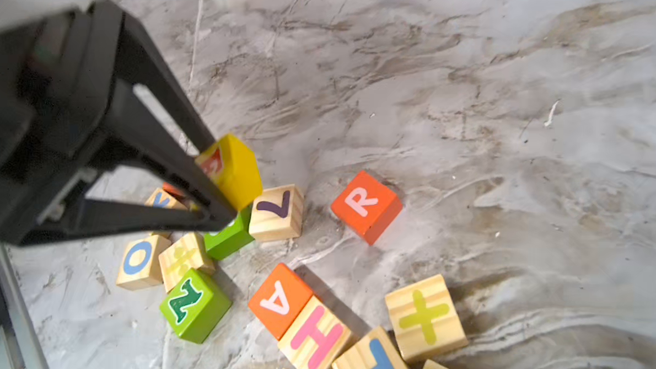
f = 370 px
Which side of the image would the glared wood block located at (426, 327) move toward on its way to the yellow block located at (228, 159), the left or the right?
Left.
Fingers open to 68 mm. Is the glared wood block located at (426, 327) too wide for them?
No.
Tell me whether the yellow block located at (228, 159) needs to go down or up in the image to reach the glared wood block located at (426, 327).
Down.
